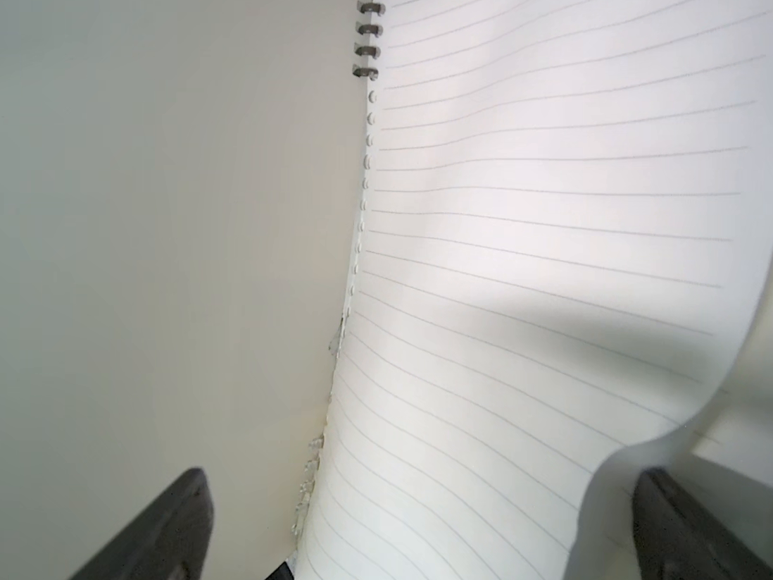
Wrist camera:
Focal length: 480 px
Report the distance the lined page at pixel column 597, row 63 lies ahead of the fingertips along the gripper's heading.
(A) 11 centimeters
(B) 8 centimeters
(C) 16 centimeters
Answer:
(B) 8 centimeters
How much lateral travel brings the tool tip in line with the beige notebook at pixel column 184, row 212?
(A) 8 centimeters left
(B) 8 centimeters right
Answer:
(A) 8 centimeters left
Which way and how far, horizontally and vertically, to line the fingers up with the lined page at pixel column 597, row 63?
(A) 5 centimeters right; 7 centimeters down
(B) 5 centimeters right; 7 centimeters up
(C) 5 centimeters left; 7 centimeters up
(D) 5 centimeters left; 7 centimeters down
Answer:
(B) 5 centimeters right; 7 centimeters up
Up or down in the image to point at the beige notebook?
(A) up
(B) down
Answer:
(A) up
